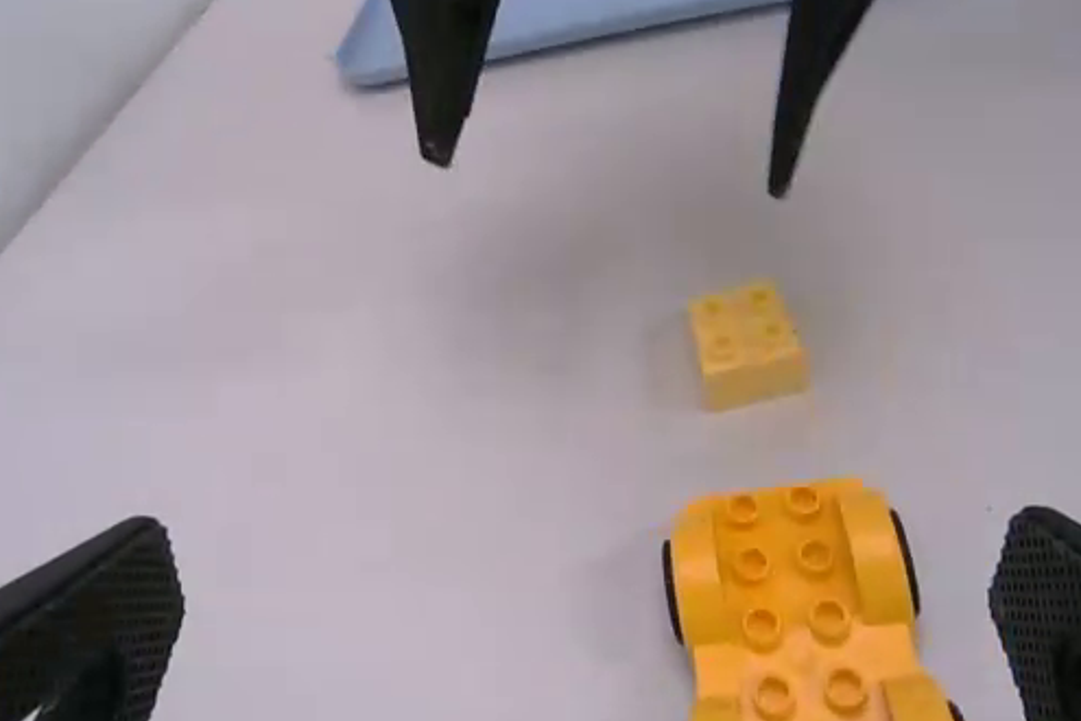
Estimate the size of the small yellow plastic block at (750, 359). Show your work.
Actual size ≈ 3.7 cm
Opposite edges: (733, 292), (760, 398)
Size in pixels = sqrt((760 - 733)^2 + (398 - 292)^2) = 109 px
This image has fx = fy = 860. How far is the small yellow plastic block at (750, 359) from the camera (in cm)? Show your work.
Depth = focal length * actual size / size in pixels = 860 * 3.7 / 109 = 29.2 cm
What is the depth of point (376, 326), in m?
0.36
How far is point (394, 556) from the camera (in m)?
0.27
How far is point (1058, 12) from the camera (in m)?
0.41
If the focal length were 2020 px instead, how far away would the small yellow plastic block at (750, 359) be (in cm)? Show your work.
Depth = focal length * actual size / size in pixels = 2020 * 3.7 / 109 = 68.6 cm
